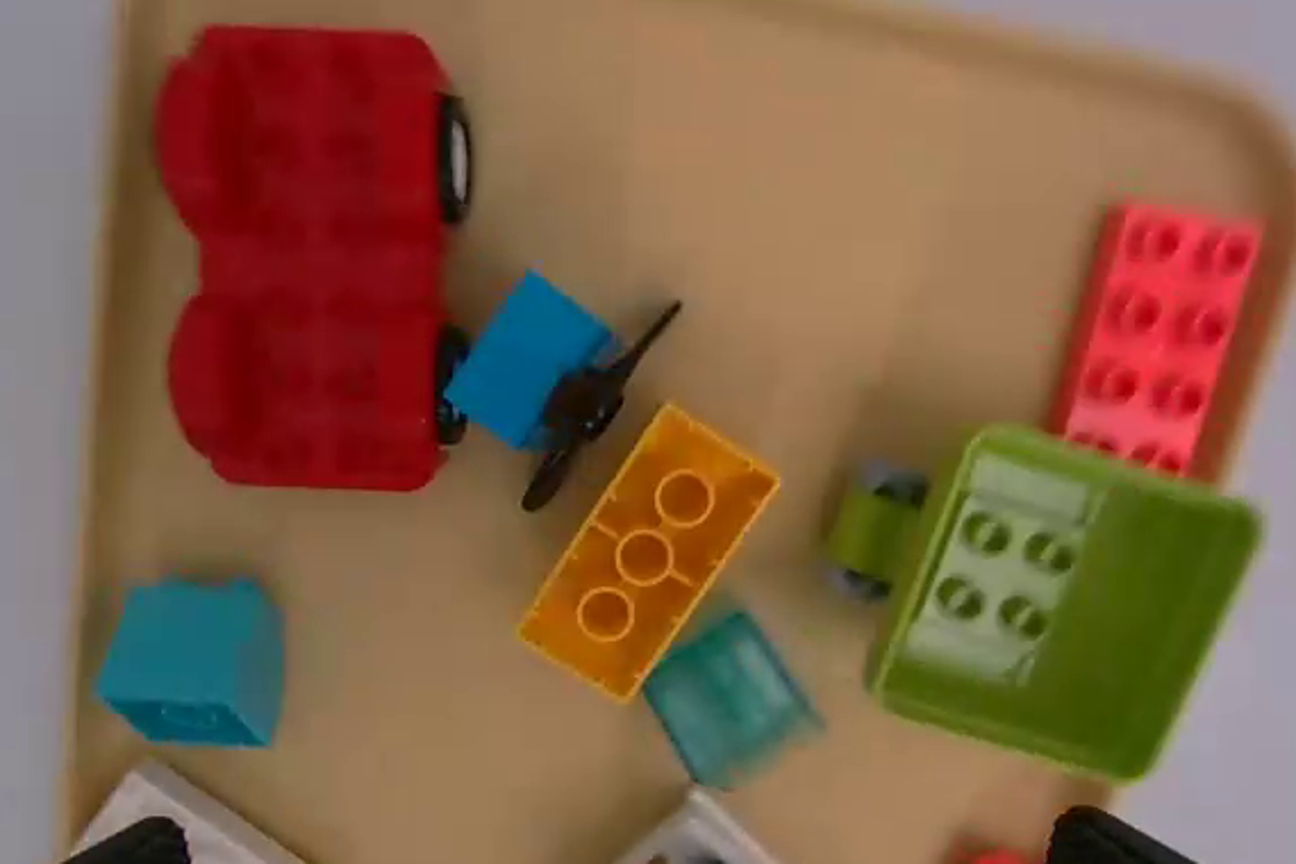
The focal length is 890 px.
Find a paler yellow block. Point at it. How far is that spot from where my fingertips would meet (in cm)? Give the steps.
Where the fingertips would meet: at (622, 862), depth ≈ 9.5 cm
Paler yellow block: at (685, 496), depth ≈ 20.0 cm
Forward = object depth - fingertip depth = 20.0 - 9.5 = 10.5 cm
Right of the fingertips ≈ 1.5 cm
Down from the fingertips ≈ -4.4 cm
Straight-line distance = √(forward² + right² + down²) = √(10.5² + 1.5² + (-4.4)²) = 11.5 cm
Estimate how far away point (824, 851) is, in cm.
24.3
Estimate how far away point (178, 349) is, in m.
0.186
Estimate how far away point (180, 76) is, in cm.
17.8
